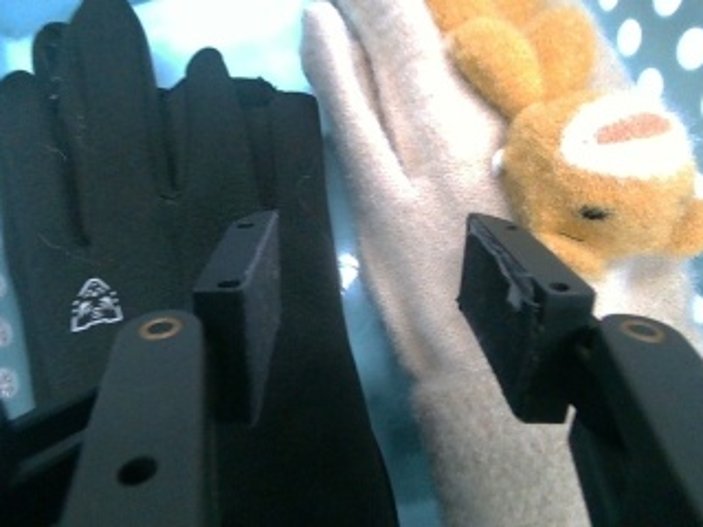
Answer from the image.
Point 646,104 or point 58,135, which one's closer?
a: point 646,104
b: point 58,135
Answer: a: point 646,104
What depth would a depth sensor at the camera report for point 631,310?
a: 0.07 m
b: 0.02 m
c: 0.04 m
d: 0.12 m
Answer: d: 0.12 m
which of point 233,268 and point 389,365 does the camera see from farther away
a: point 389,365
b: point 233,268
Answer: a: point 389,365
How far away does point 510,312 sit from the point where this was shot?
a: 0.08 m
b: 0.13 m
Answer: a: 0.08 m
What's the camera depth reading for point 431,97?
a: 0.13 m
b: 0.07 m
Answer: a: 0.13 m
